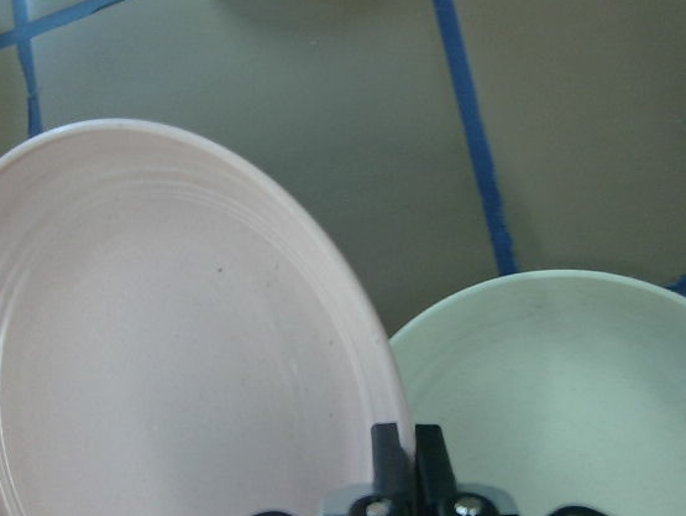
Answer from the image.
Question: Estimate, in the real 3D scene, the distance from the point at (543, 168) to the point at (585, 82).
Answer: roughly 4.6 centimetres

Question: Tell me how far it is between the point at (474, 376) and the point at (204, 155).
Answer: roughly 16.1 centimetres

Question: Distance between the point at (397, 194) and the point at (514, 224) please
Answer: roughly 5.9 centimetres

Question: Depth of the point at (474, 376) from the viewer?
Answer: roughly 26.2 centimetres

Question: From where the camera stands, is the point at (565, 405) or the point at (204, 155) closer?
Answer: the point at (204, 155)

Question: How far back from the lens is the point at (514, 224)?
Answer: roughly 27.2 centimetres

Question: Estimate the camera's range to the point at (543, 168).
Answer: roughly 27.1 centimetres

